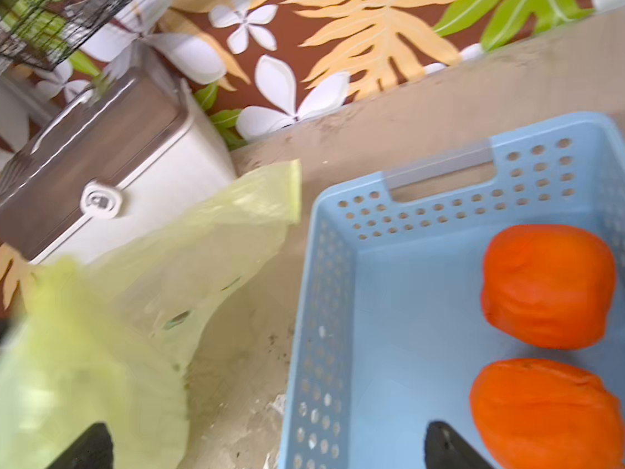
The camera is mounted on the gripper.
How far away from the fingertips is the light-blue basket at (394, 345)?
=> approx 249 millimeters
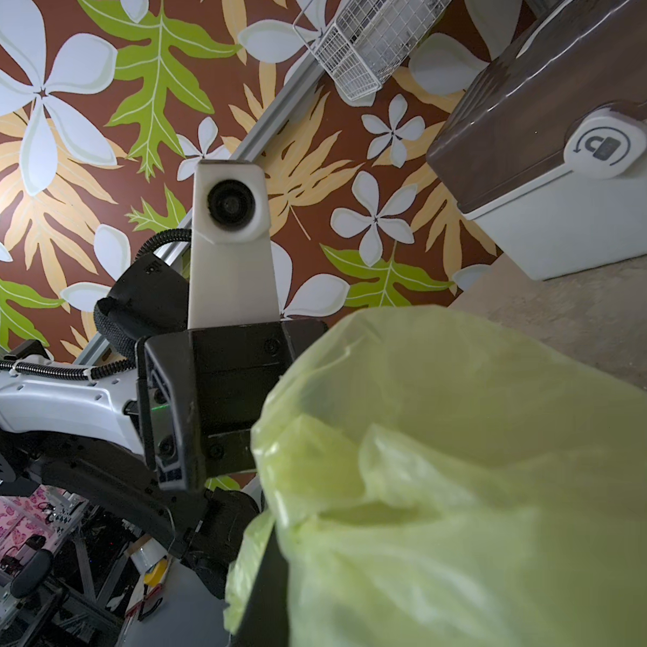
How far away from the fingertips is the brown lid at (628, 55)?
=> approx 375 millimeters
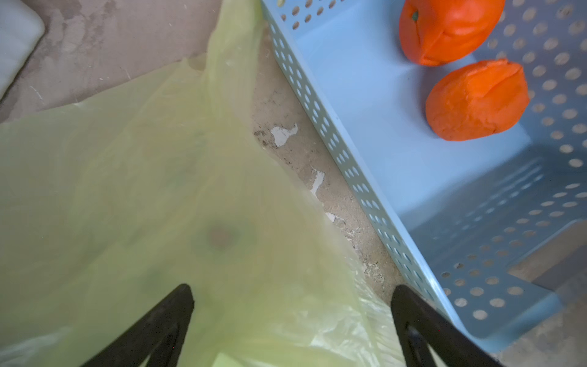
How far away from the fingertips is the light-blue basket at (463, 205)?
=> approx 221 millimeters
